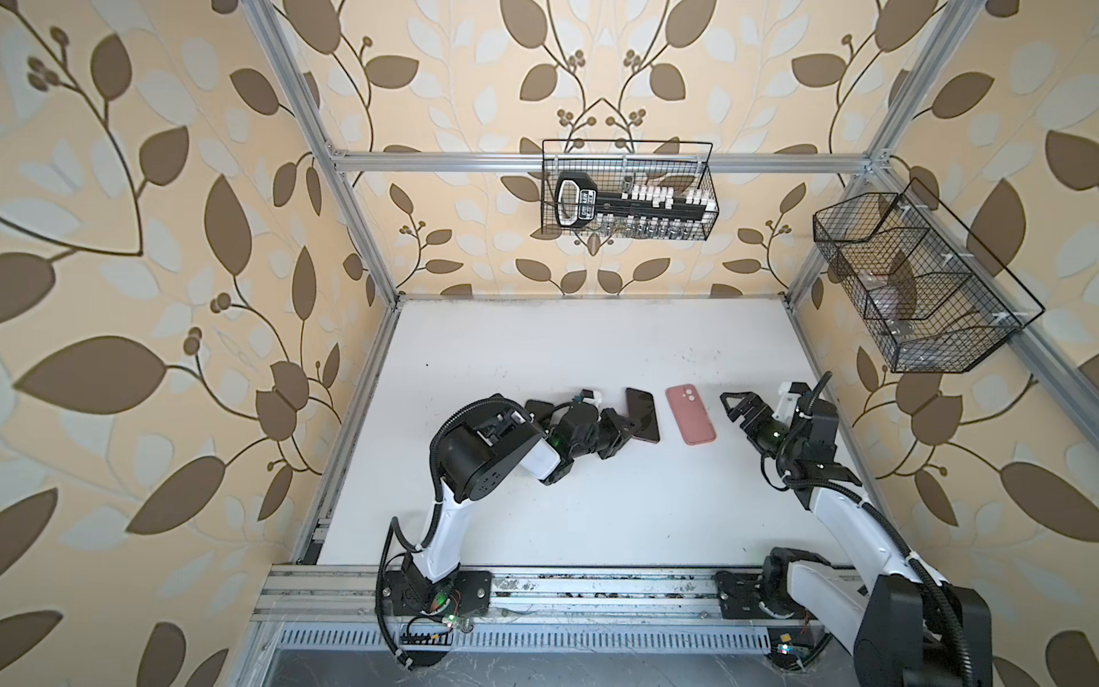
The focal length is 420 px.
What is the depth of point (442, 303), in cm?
123.0
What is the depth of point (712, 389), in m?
1.032
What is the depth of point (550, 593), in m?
0.768
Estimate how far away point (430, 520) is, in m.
0.600
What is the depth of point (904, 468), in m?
0.861
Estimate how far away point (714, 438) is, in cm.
94.6
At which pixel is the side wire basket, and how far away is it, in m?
(880, 247), 0.878 m
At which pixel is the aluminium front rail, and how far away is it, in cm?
(289, 599), 76.0 cm
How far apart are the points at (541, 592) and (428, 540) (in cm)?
28.8
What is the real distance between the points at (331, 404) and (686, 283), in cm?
98.3
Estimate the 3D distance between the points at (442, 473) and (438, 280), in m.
0.771
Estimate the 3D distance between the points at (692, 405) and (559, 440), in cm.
38.2
